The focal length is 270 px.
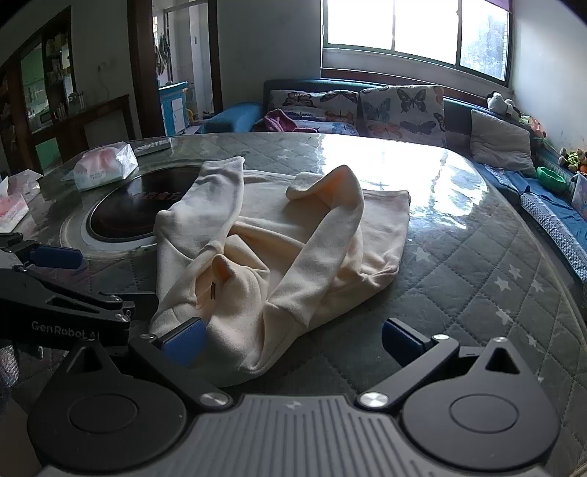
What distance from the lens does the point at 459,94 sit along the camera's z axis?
1761 mm

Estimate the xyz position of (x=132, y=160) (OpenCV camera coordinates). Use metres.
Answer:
(-0.335, -0.196, 0.467)

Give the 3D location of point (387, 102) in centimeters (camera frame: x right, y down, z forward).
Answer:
(62.5, -103.2, 155.1)

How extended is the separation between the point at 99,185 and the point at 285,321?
49.4 cm

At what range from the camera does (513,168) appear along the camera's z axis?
1.411 meters

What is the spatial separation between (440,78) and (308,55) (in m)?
1.357

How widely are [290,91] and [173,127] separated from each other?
6.579 feet

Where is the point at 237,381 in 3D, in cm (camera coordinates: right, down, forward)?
(-3.5, 7.7, 15.4)

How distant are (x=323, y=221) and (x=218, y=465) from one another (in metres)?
0.223

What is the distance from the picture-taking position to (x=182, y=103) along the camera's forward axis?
2.936 metres

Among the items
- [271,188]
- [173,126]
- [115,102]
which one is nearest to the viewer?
[271,188]

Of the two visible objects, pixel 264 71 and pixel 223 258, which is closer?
pixel 223 258

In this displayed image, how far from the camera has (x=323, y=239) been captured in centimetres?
22.7

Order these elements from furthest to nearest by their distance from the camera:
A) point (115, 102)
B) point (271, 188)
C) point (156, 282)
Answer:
point (115, 102)
point (271, 188)
point (156, 282)

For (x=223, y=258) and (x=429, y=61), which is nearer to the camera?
(x=223, y=258)

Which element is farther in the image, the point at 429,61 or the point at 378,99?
the point at 429,61

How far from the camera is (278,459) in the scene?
41mm

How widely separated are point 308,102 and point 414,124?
0.738 meters

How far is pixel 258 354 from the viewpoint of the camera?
15.7cm

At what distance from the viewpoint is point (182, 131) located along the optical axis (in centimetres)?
317.4

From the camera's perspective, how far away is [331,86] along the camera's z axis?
1.640m

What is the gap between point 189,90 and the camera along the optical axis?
3.409 metres

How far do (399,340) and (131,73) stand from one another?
2.741 meters
